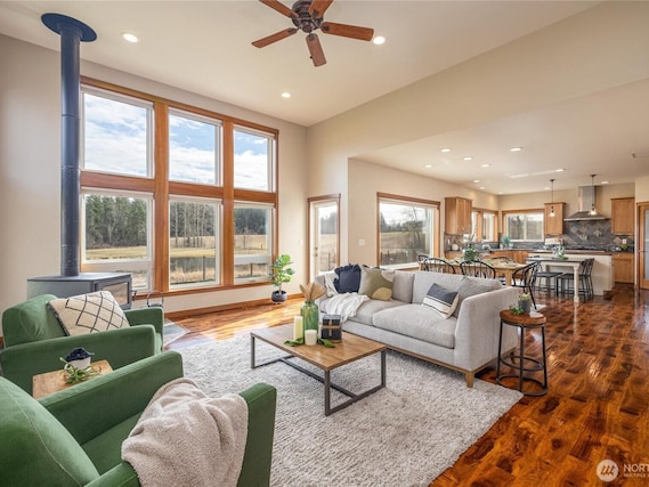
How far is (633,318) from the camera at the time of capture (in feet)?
15.6

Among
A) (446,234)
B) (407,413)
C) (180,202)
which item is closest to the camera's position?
(407,413)

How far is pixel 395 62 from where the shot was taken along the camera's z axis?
4279 mm

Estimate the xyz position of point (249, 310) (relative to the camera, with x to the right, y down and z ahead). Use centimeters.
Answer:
(-134, 121, 586)

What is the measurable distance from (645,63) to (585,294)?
17.1 ft

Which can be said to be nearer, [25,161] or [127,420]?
[127,420]

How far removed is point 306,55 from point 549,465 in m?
4.67

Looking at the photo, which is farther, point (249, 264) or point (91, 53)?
point (249, 264)

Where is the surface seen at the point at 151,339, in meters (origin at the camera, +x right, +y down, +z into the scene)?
(-1.21, 0.67, 2.32)

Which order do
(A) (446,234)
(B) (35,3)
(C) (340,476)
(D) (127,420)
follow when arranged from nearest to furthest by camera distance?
(D) (127,420) < (C) (340,476) < (B) (35,3) < (A) (446,234)

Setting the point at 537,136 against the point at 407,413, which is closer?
the point at 407,413

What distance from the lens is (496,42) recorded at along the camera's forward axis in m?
3.82

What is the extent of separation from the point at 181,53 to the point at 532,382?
5.42 meters

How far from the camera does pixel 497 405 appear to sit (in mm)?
2421

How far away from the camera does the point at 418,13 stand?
3342 mm

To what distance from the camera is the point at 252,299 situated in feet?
20.4

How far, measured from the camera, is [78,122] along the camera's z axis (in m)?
3.83

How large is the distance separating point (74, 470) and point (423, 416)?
2.08 m

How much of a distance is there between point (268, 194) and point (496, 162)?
461 centimetres

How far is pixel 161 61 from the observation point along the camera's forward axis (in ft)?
14.6

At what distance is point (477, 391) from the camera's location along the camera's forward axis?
2640 mm

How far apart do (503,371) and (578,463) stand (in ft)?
4.19

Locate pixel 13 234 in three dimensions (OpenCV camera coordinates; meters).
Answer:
(-3.80, -0.11, 4.09)
